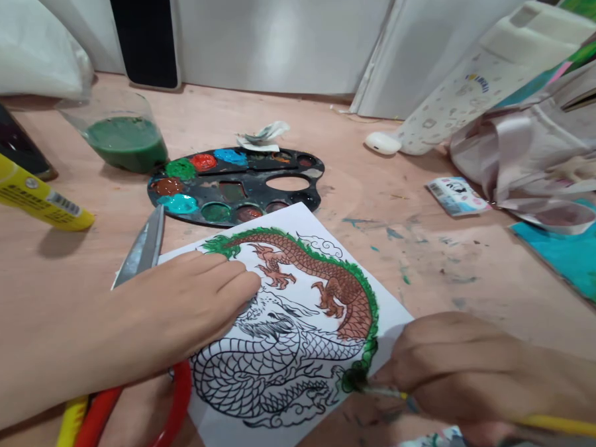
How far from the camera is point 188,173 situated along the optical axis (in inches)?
8.73

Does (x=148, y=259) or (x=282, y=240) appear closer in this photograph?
(x=148, y=259)

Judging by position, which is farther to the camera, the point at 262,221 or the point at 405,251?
the point at 405,251

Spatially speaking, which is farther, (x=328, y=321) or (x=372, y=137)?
(x=372, y=137)

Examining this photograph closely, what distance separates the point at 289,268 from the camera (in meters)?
0.20

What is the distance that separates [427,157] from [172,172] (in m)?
0.40

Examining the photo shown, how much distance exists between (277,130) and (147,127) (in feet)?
0.50

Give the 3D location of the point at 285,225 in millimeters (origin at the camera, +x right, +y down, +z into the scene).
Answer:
(-15, 2, 224)

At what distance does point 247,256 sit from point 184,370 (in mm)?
118

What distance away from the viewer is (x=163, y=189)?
201 millimetres

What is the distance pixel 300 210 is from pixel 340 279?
0.340 feet

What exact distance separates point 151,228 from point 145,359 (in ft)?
0.42

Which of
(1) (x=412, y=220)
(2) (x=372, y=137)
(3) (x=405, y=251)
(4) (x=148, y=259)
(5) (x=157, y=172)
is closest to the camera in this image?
(4) (x=148, y=259)

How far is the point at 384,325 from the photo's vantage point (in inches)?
7.98

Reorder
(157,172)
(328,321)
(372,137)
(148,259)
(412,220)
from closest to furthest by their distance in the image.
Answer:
(148,259)
(328,321)
(157,172)
(412,220)
(372,137)

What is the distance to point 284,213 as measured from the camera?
230 millimetres

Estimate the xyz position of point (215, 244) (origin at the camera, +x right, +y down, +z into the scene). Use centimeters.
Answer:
(-8.1, 2.8, 19.2)

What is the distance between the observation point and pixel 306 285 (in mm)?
200

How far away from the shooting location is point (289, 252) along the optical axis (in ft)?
0.70

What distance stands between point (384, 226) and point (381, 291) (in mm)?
104

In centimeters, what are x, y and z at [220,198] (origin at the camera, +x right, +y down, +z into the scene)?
(-8.5, -3.7, 21.8)

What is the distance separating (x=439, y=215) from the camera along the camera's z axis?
12.60 inches

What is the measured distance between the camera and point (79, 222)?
0.15m
